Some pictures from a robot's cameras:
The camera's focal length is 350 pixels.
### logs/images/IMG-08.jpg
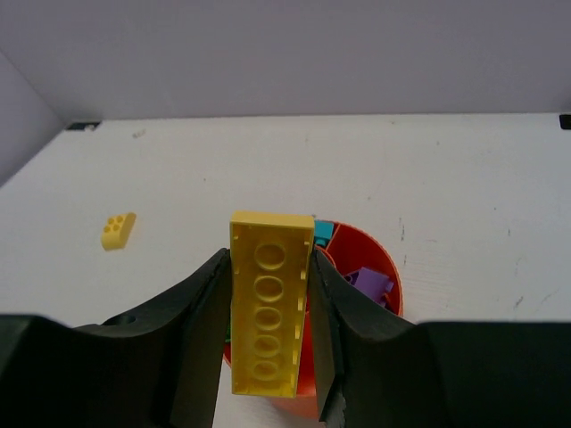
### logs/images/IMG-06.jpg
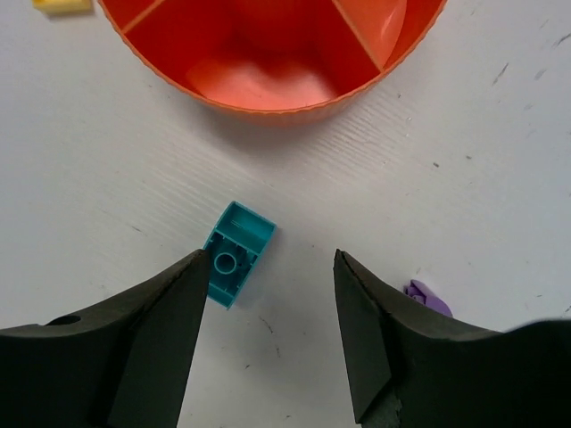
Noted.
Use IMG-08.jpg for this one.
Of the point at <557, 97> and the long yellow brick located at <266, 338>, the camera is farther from the point at <557, 97>.
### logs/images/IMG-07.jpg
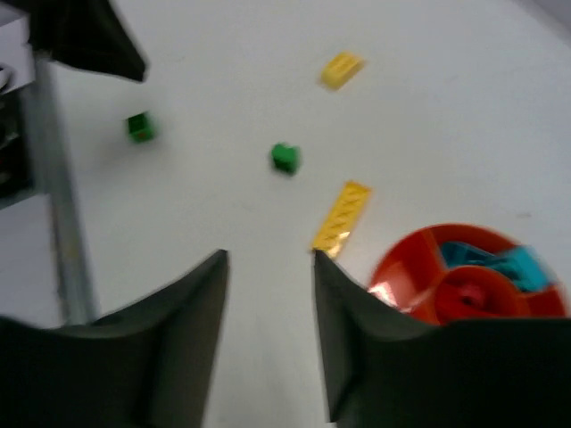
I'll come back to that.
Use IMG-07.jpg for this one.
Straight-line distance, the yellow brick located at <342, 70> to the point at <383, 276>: 29.8 centimeters.
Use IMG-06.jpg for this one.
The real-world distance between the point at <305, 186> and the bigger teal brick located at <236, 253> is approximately 6.7 centimeters.
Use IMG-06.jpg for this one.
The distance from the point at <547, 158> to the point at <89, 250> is 32.1 centimeters.
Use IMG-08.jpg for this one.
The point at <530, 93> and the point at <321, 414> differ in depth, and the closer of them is the point at <321, 414>.
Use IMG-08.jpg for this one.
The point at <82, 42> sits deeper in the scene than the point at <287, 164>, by 13.7 centimeters.
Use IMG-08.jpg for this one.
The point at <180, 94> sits 68.0 centimeters from the camera.
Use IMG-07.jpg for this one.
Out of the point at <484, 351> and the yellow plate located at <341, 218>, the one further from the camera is the yellow plate located at <341, 218>.
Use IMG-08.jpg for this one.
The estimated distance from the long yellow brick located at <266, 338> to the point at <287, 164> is 40.0 centimeters.
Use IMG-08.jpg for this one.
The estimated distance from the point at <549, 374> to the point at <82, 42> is 84.0 centimeters.
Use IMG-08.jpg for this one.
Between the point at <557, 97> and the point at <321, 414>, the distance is 54.2 centimeters.
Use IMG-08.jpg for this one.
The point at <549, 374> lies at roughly 3.0 centimeters from the camera.
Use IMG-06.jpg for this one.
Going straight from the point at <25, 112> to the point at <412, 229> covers 27.5 centimeters.
